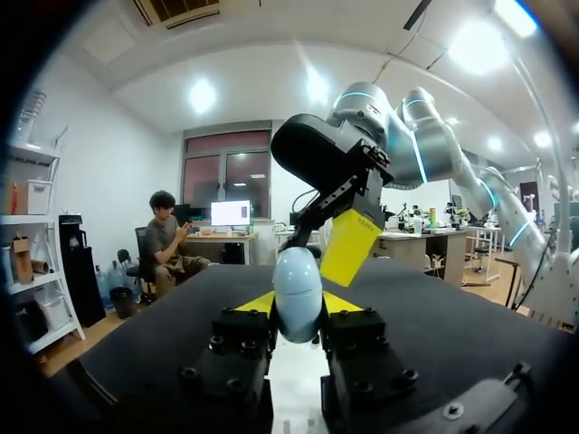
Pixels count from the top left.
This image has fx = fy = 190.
For the case, the width is 2.6 centimeters.
